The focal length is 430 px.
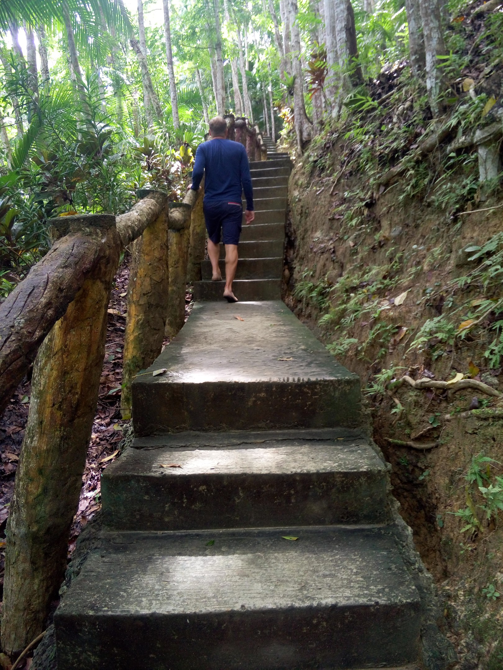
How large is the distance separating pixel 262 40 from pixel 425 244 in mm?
25630

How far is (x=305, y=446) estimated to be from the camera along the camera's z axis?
1.98 m

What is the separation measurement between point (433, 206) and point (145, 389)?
7.72ft

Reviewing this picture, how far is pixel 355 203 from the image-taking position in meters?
4.16

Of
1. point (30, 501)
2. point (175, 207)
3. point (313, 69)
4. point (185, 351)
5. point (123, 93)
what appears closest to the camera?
point (30, 501)

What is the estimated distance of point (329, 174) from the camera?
523 cm

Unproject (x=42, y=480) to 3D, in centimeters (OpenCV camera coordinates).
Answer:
(-84, 58, 171)

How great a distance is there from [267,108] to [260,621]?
2586cm

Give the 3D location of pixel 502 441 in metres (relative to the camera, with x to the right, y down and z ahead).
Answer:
(1.03, 0.44, 1.74)

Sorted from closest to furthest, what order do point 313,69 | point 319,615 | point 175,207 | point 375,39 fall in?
point 319,615 < point 175,207 < point 375,39 < point 313,69

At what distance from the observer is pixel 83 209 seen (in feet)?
17.9

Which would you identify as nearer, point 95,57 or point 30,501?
point 30,501

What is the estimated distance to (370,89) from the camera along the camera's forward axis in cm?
491

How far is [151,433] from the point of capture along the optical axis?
211 cm

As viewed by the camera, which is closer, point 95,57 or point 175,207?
point 175,207

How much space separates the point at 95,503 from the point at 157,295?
139cm

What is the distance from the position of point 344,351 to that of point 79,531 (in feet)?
6.84

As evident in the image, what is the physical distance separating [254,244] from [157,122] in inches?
202

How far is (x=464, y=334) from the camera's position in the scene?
2.15 metres

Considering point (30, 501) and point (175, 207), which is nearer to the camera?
point (30, 501)

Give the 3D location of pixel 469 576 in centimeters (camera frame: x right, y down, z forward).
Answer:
(81, 90, 159)

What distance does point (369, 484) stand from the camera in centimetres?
174

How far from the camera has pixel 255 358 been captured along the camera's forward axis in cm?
260
